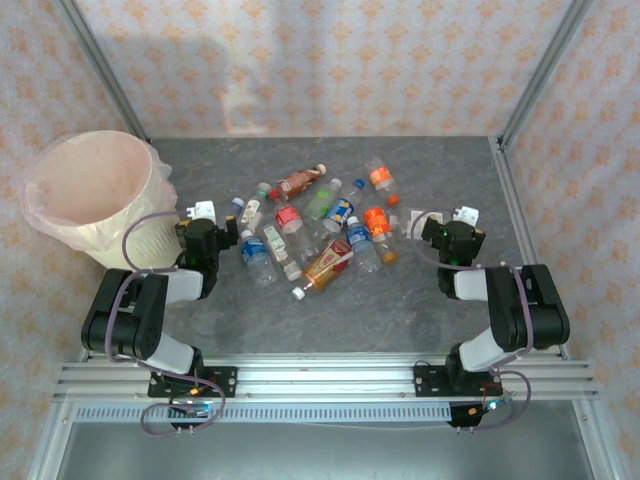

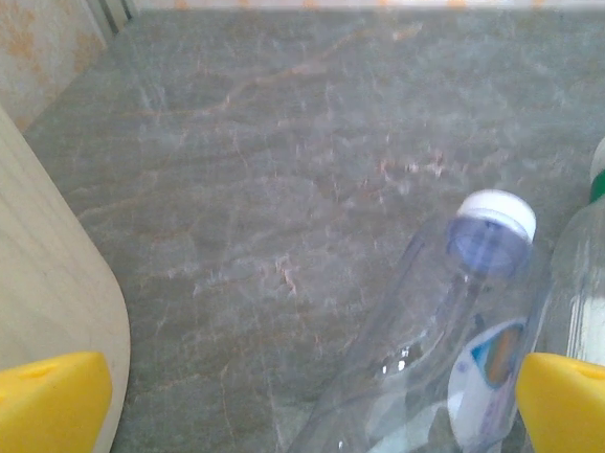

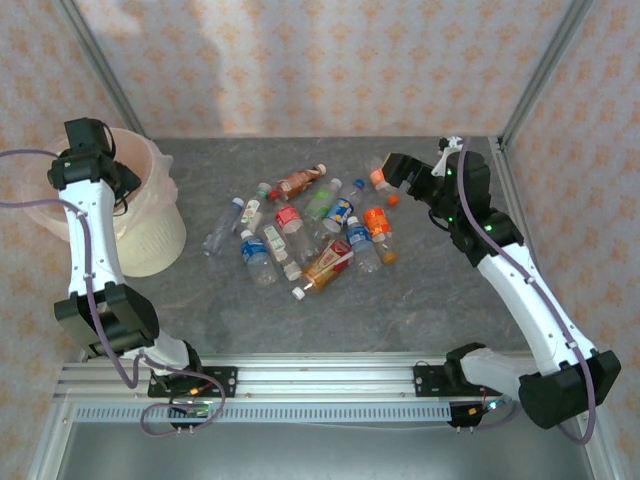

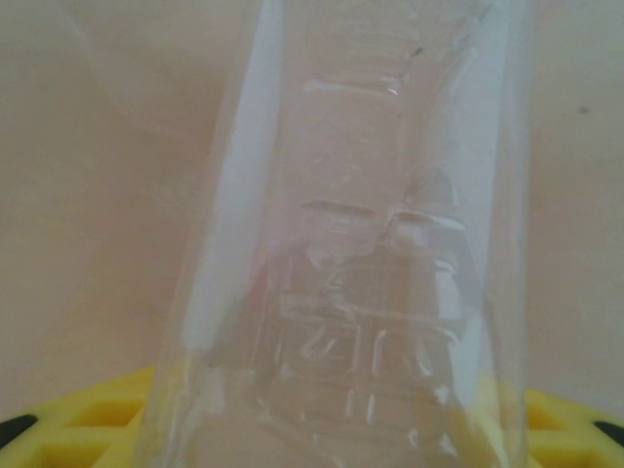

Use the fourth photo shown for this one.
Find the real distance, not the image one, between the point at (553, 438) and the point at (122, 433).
It's about 6.7 centimeters.
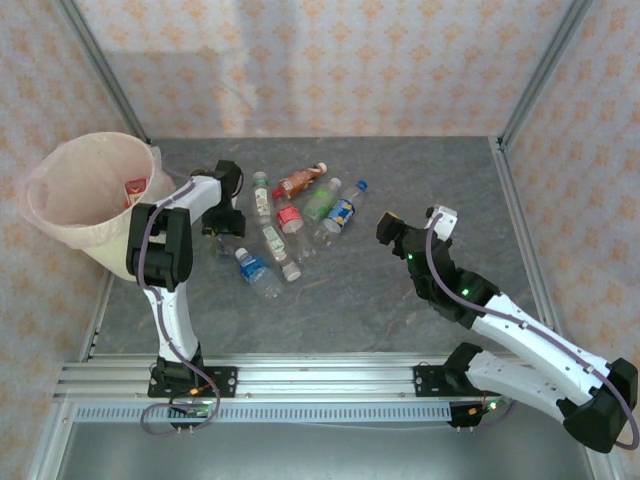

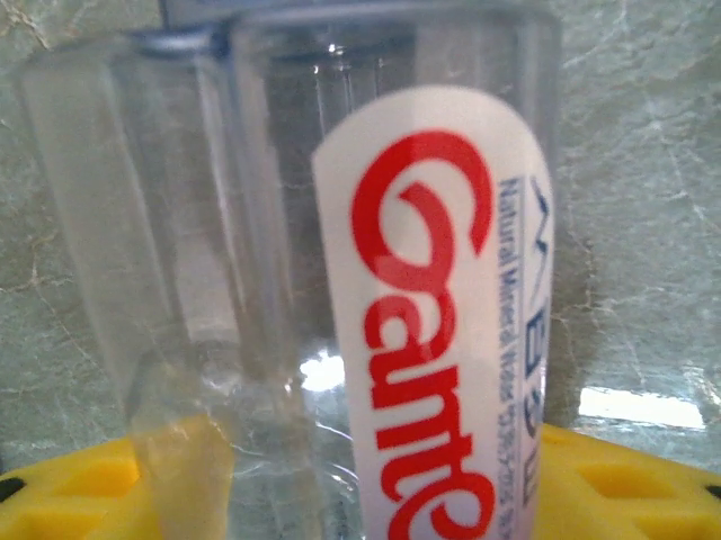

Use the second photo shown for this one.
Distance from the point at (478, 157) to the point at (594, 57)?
approx 15.0 centimeters
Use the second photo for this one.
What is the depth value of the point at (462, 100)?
Estimated at 27.9 centimeters.
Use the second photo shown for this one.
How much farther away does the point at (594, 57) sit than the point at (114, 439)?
Looks like 13.4 centimeters.
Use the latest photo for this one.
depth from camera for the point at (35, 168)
Estimated at 9.3 centimeters.
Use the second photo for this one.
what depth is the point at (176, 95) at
I'd say 31.8 centimeters.
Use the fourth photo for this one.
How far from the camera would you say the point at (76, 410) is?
Maybe 6.6 centimeters.
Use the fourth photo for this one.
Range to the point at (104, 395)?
The depth is 7.1 centimeters.
